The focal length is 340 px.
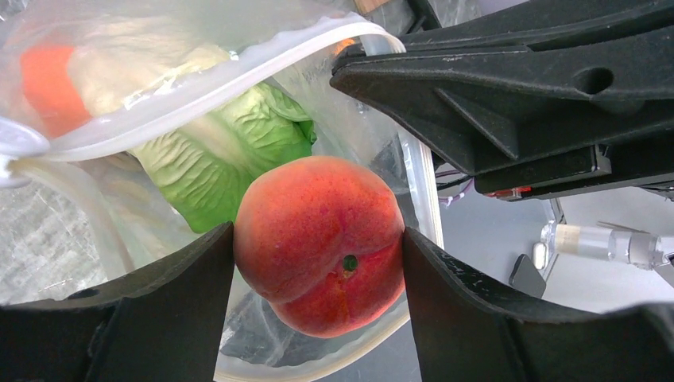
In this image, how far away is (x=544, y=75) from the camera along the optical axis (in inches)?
4.04

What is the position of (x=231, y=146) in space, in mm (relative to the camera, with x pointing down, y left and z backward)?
(-27, 61, -201)

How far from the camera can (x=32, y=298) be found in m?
0.253

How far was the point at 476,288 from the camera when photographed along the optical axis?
82 mm

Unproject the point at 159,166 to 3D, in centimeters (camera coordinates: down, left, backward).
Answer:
(-1.5, 9.8, -19.0)

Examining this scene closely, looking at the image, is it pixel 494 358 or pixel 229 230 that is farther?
pixel 229 230

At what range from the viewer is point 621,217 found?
0.725 meters

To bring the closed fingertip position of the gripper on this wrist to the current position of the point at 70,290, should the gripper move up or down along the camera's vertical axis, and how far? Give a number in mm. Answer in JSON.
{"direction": "down", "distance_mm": 59}

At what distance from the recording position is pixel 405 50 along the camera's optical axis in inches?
4.56

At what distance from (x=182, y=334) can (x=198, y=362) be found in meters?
0.017

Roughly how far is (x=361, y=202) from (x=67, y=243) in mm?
261

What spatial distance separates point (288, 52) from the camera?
4.05 inches

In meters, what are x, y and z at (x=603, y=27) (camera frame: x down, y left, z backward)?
(-0.049, -0.078, -0.099)

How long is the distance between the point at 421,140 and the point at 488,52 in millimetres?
44

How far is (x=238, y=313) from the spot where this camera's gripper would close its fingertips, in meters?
0.241

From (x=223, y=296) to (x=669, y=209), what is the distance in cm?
84.3

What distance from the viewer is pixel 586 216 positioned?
31.43 inches

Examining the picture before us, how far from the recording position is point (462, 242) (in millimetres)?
590

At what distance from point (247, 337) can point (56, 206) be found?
20.7cm

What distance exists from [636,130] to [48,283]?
359 mm

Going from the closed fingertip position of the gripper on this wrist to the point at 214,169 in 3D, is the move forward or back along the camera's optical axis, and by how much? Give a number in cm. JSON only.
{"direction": "forward", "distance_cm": 5.2}

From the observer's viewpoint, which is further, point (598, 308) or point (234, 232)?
point (598, 308)

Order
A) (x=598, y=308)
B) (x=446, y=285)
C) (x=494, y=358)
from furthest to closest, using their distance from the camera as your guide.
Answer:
(x=598, y=308) > (x=446, y=285) > (x=494, y=358)

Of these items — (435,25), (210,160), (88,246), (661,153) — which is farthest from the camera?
(435,25)

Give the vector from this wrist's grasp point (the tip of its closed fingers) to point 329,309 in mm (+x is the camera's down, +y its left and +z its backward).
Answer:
(27, -3, 17)

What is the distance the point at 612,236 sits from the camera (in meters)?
0.686
